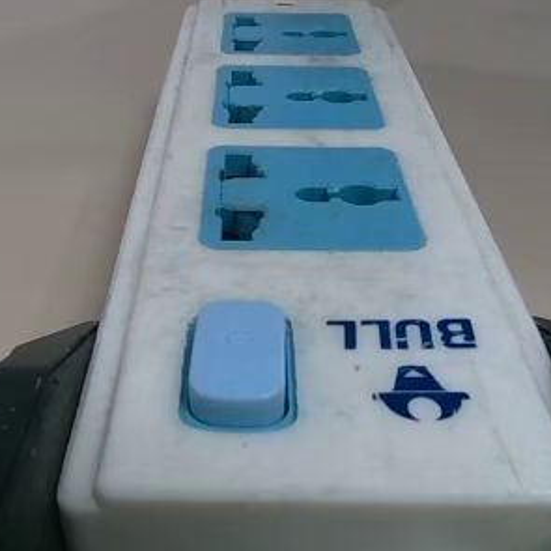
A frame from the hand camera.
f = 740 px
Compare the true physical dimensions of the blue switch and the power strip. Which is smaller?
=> The blue switch.
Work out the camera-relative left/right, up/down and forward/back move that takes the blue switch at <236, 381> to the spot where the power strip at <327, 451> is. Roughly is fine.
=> 9 millimetres to the right, then 7 millimetres down, then 3 millimetres back.
